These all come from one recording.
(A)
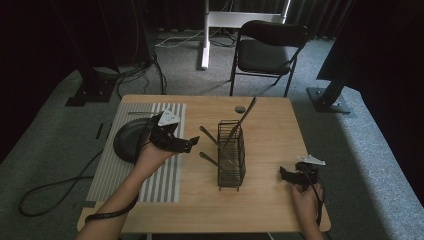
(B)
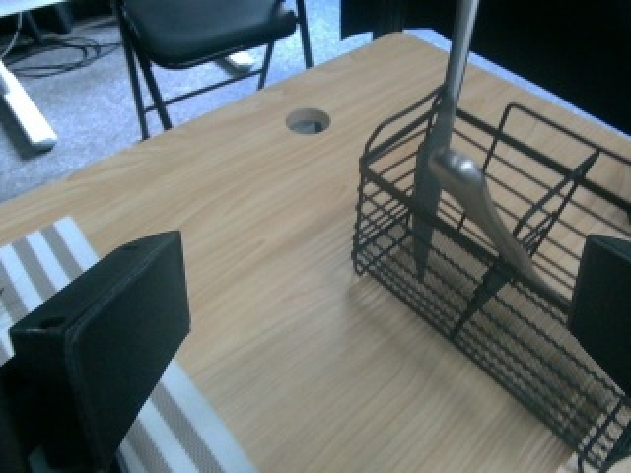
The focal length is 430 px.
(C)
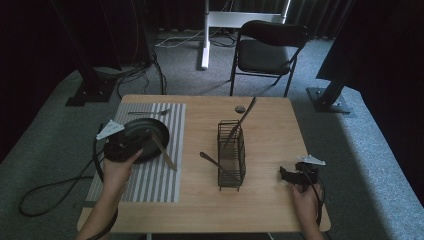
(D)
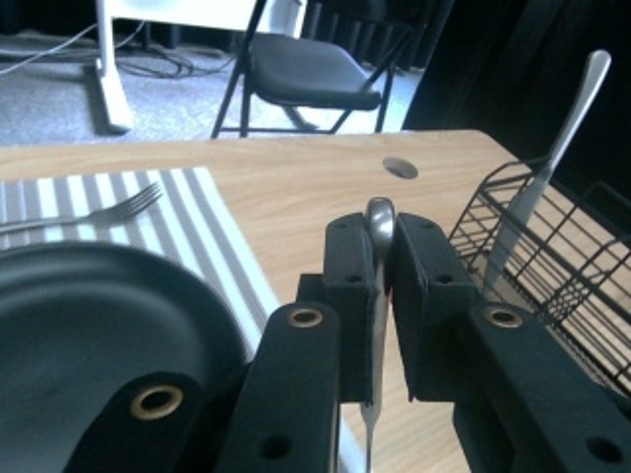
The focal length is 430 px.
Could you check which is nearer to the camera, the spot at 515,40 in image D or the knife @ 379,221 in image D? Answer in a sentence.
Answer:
The knife @ 379,221 in image D is closer to the camera.
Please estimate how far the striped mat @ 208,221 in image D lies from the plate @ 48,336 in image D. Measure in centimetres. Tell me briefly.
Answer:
16.2 cm
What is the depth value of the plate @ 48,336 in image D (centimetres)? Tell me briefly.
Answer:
27.7 cm, roughly.
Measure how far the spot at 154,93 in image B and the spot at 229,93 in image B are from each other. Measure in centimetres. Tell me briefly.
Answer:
Around 58.7 cm, point to point.
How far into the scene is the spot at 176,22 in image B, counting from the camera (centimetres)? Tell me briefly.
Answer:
Looks like 98.9 cm.
